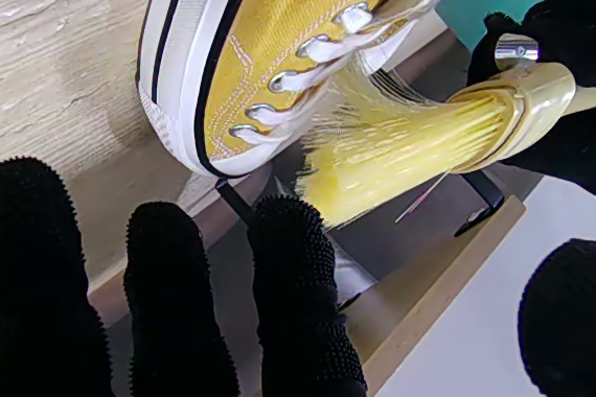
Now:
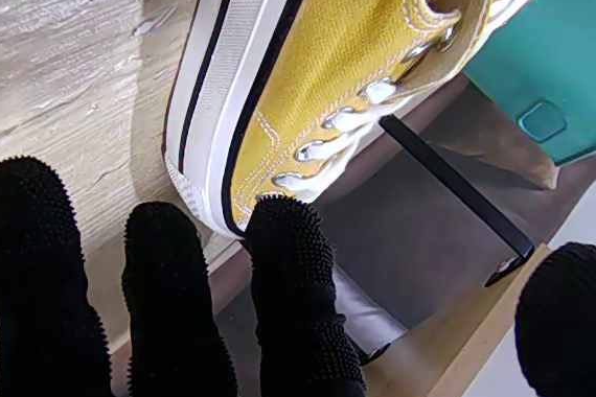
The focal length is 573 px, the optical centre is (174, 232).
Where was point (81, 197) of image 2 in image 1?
[51, 124]
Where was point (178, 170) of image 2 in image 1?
[151, 100]
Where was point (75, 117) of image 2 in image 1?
[44, 31]
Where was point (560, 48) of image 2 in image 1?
hidden
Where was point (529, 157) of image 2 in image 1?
hidden
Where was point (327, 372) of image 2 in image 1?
on the gripper
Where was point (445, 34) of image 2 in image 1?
out of view
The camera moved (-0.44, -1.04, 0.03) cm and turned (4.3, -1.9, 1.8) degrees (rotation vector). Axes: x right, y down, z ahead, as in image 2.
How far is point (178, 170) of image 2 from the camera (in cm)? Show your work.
Same point in image 1: (151, 100)
Lens distortion: small
Corrected for the turn = (151, 100) rotated by (-4.3, 1.9, -1.8) degrees = (167, 145)
Shift in y = 145 - 170 = -25 px
Pixels from centre = 145 - 232 = -87 px
Depth = (focal length * move down - pixels from centre * move ahead) / shift = (573 * (-1.04) - (-87) * 0.03) / (-25) = (-595.92 - (-2.61)) / (-25) = -593.31 / (-25) = 23.7 cm
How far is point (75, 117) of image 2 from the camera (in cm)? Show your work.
Same point in image 1: (44, 31)
Lens distortion: small
Corrected for the turn = (44, 31) rotated by (-4.3, 1.9, -1.8) degrees = (61, 83)
Shift in y = 83 - 117 = -34 px
Pixels from centre = 83 - 232 = -149 px
Depth = (focal length * move down - pixels from centre * move ahead) / shift = (573 * (-1.04) - (-149) * 0.03) / (-34) = (-595.92 - (-4.47)) / (-34) = -591.45 / (-34) = 17.4 cm
